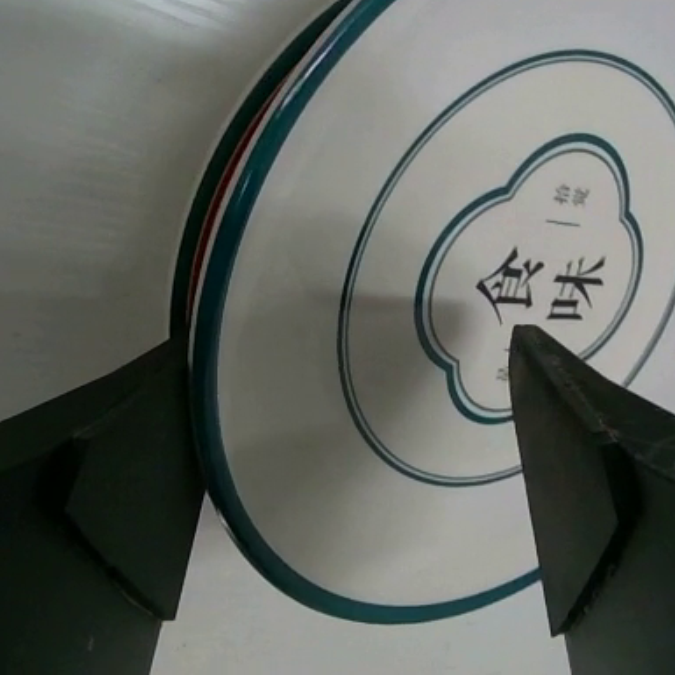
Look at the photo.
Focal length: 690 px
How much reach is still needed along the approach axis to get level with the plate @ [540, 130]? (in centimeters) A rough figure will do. about 4cm
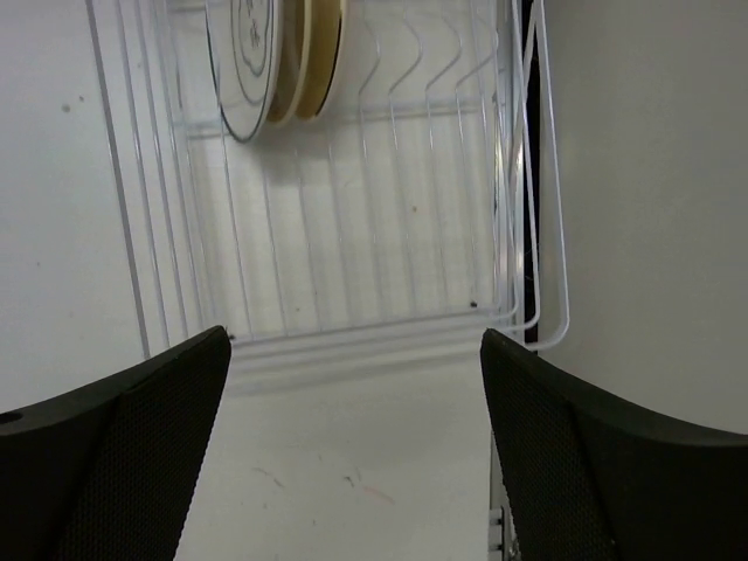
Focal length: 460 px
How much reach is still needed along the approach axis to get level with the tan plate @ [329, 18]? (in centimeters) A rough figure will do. about 23cm
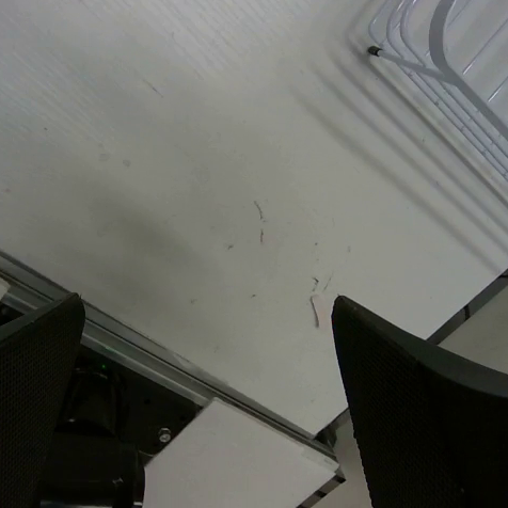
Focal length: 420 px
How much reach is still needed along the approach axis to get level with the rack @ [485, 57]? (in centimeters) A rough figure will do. about 22cm
